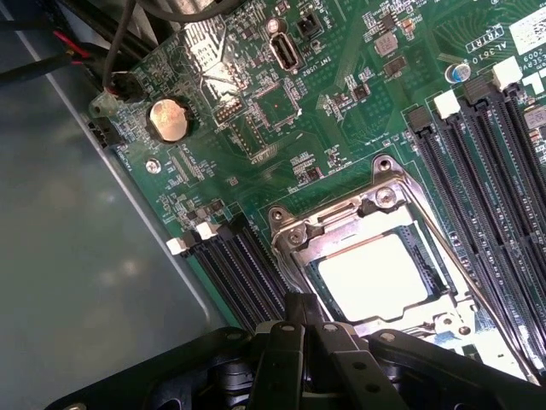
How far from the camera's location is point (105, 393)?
0.250 feet

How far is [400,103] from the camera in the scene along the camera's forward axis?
138 millimetres

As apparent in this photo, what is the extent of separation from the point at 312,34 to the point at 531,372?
18.9cm

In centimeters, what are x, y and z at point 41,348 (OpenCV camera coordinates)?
(-7.9, 4.8, 11.4)

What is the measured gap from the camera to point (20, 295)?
115 mm

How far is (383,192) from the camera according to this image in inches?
5.76

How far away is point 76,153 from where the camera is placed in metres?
0.160

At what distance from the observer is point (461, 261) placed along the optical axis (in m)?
0.152

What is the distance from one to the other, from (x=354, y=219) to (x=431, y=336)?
76mm

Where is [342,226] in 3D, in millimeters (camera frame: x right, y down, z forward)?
(32, 8, 156)

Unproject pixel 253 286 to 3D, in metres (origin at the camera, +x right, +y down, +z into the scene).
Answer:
(-0.010, 0.042, 0.182)

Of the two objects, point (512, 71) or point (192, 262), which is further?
point (192, 262)

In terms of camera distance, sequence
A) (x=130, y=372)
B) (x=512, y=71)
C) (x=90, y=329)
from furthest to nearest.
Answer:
1. (x=90, y=329)
2. (x=512, y=71)
3. (x=130, y=372)

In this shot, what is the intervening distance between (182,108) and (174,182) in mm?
40

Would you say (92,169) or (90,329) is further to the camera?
(92,169)

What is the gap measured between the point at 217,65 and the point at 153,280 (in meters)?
0.108

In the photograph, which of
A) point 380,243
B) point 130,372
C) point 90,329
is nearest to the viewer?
point 130,372

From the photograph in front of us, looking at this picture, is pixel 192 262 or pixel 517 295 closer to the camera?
pixel 517 295

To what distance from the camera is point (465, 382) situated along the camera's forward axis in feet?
0.260

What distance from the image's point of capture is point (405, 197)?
146 millimetres

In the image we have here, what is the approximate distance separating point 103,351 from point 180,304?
0.050 m

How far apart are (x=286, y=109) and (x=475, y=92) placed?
73 mm

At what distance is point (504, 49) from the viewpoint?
0.405 ft
